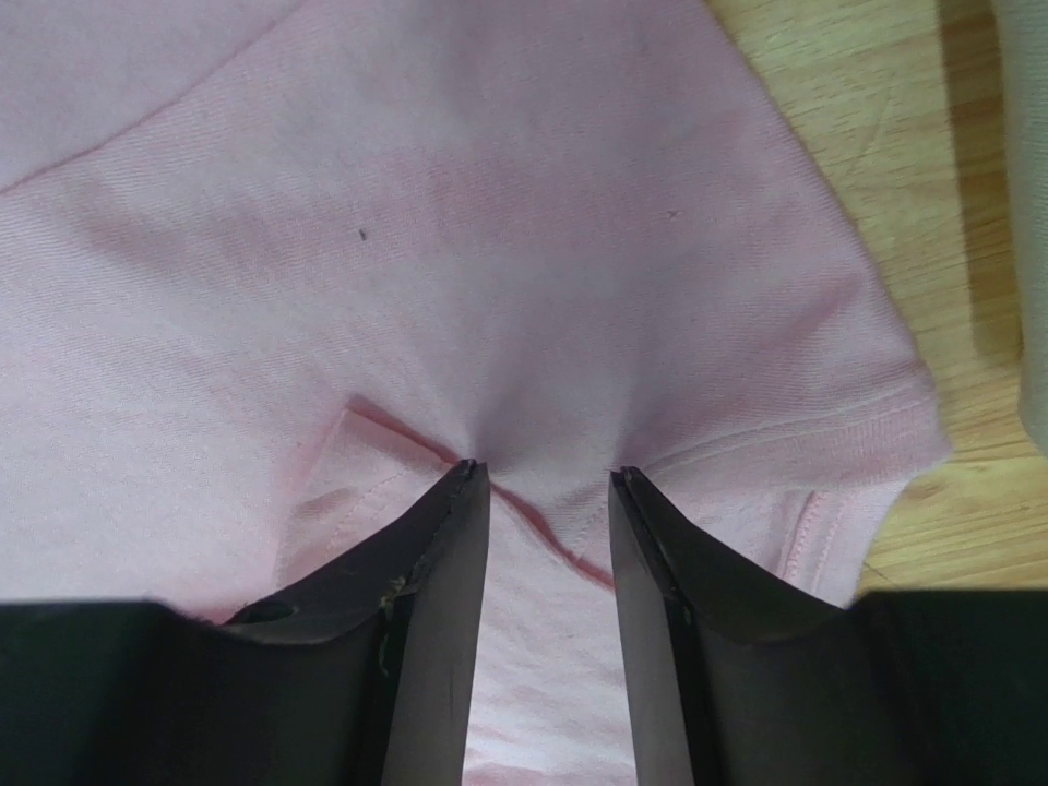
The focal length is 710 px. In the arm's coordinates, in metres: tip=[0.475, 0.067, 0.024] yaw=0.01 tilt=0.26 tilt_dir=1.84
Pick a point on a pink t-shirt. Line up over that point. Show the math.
Pink t-shirt: at (300, 249)
Going straight down, the gripper lands at: (545, 461)
Gap right in the image: about -0.043 m
Gap up in the image: about 0.049 m
Image right, in the arm's axes = (cos(yaw), sin(yaw)) = (cos(0.01), sin(0.01)) = (1.000, 0.010)
Image up, in the arm's axes = (-sin(yaw), cos(yaw)) = (-0.010, 1.000)
Move = gap right * image right + gap up * image up = -0.043 * (1.000, 0.010) + 0.049 * (-0.010, 1.000) = (-0.043, 0.049) m
Target = tip + move = (0.475, 0.067) + (-0.043, 0.049) = (0.432, 0.116) m
Length of the move = sqrt((-0.043)^2 + 0.049^2) = 0.065 m
Lined up already (within 0.02 m)? 0.065 >= 0.02, so no
